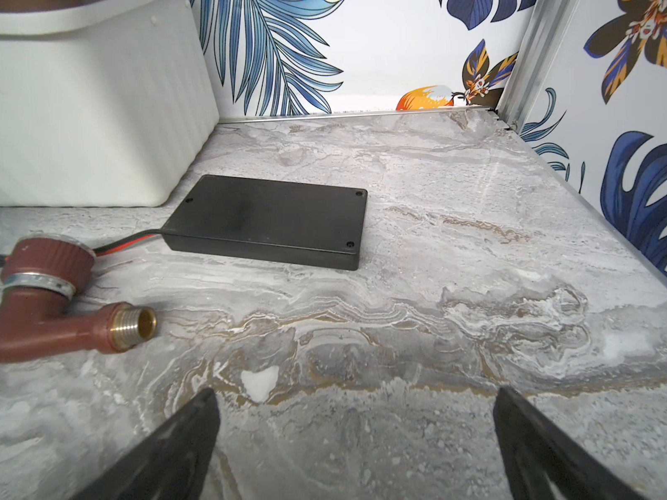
Does reaching the brown faucet located at column 31, row 330 mean moving the hand left or right? Reply in plain English.

The brown faucet located at column 31, row 330 lies to the gripper's left.

Where along the depth axis is the brown faucet located at column 31, row 330, counting from the camera, in inches? Reply in plain English.

The range from the camera to the brown faucet located at column 31, row 330 is 6.1 inches.

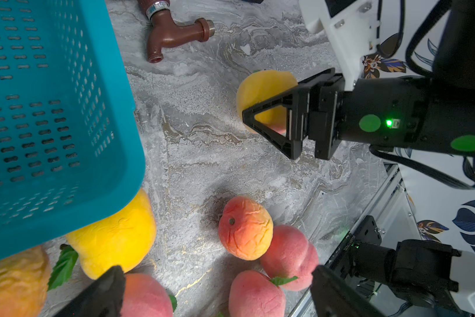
Does reaching the basket located at column 43, row 154 mean moving the hand left or right? Reply in plain English.

The basket located at column 43, row 154 lies to the gripper's left.

Where along the depth axis is the brown tap located at column 168, row 35, counting from the camera, in inches? Reply in plain English.

The range from the camera to the brown tap located at column 168, row 35 is 9.6 inches.

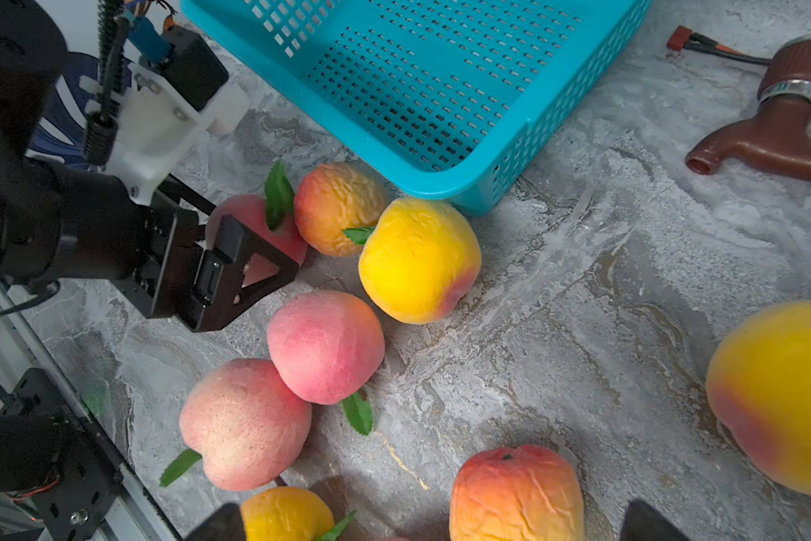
Does reaching the brown faucet located at column 767, row 141 mean moving the hand left or right? Reply in plain English.

The brown faucet located at column 767, row 141 lies to the gripper's right.

Where along the depth axis is the blushed peach located at column 326, row 344, counting from the camera, in inches? Reply in plain English.

The range from the camera to the blushed peach located at column 326, row 344 is 9.2 inches.

